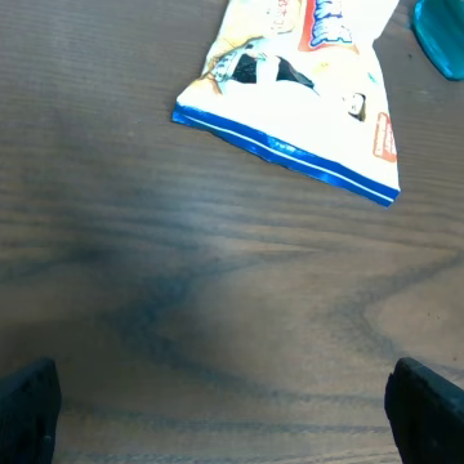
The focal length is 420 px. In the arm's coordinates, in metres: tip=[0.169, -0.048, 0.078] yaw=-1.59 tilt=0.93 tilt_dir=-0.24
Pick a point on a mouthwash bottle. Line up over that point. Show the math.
Mouthwash bottle: at (463, 27)
Spot straight below the gripper: (155, 403)
Gap right in the image: about 0.199 m
Gap up in the image: about 0.257 m
Image right, in the arm's axes = (cos(yaw), sin(yaw)) = (cos(-1.59), sin(-1.59)) = (-0.019, -1.000)
Image up, in the arm's axes = (-sin(yaw), cos(yaw)) = (1.000, -0.019)
Move = gap right * image right + gap up * image up = 0.199 * (-0.019, -1.000) + 0.257 * (1.000, -0.019) = (0.253, -0.204) m
Goal = tip + move = (0.169, -0.048) + (0.253, -0.204) = (0.422, -0.252) m
Distance to move = sqrt(0.253^2 + (-0.204)^2) = 0.325 m
Lined up before moving (within 0.02 m)? 0.325 >= 0.02, so no
